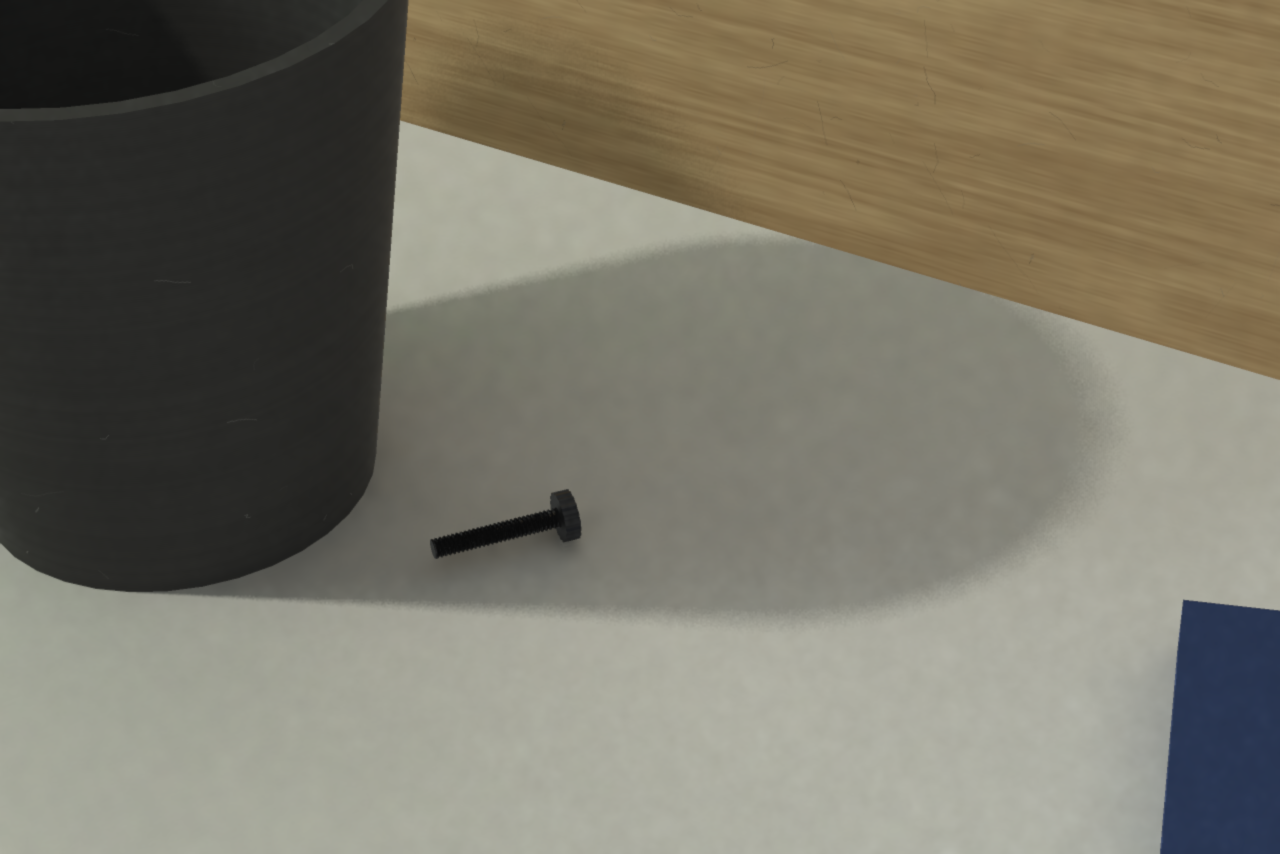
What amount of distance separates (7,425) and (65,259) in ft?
0.111

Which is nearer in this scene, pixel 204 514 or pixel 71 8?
pixel 204 514

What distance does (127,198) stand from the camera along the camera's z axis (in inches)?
12.12

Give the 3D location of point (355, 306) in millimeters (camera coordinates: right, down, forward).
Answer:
(-38, -16, 344)

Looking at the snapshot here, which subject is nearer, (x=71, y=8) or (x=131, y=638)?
(x=131, y=638)

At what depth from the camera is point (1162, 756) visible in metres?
0.322

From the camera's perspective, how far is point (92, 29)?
0.373 meters

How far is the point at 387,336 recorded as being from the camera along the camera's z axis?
0.405m

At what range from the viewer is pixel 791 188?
2.461 ft

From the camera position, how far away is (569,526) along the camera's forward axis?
35.7 cm

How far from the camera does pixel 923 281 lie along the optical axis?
0.413 metres

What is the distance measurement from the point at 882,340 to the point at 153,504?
11.9 centimetres

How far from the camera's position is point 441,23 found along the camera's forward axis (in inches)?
31.21

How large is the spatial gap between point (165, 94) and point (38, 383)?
48 millimetres

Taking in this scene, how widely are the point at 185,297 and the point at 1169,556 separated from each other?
0.138m

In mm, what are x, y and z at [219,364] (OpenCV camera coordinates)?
(-54, -8, 330)

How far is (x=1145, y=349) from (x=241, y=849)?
162 millimetres

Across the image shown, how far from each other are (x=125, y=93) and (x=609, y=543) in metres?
0.098

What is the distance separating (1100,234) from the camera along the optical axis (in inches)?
27.50

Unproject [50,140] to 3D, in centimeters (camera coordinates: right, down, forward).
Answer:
(-6.9, -3.3, 30.1)
